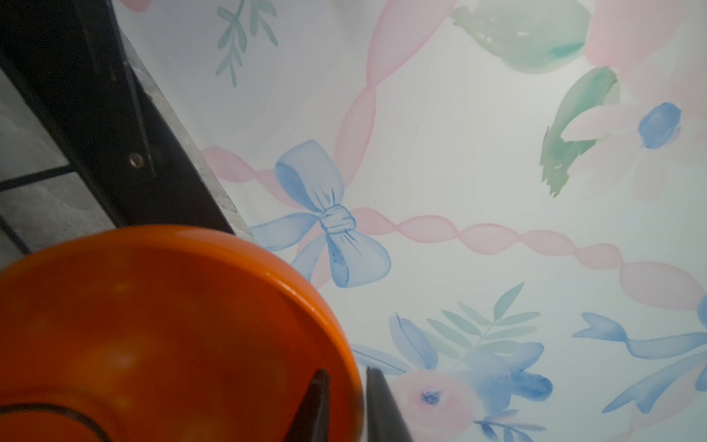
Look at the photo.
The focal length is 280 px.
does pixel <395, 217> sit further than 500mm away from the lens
No.
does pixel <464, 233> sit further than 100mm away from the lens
Yes.
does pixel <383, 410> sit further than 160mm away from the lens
No.
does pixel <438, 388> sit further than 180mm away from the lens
Yes.
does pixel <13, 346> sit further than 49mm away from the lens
Yes.
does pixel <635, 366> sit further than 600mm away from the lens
No.
